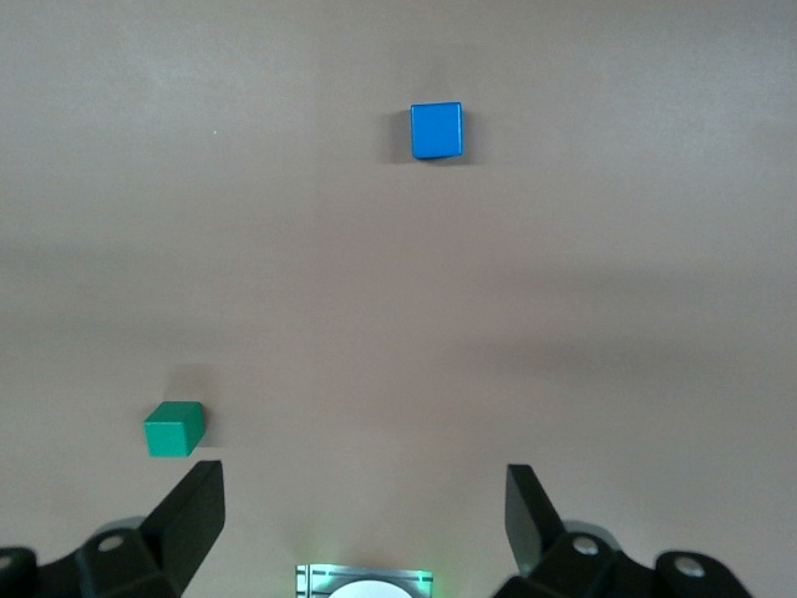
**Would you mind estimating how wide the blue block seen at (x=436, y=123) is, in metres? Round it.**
0.05 meters.

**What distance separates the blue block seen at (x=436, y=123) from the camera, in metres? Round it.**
0.47 meters.

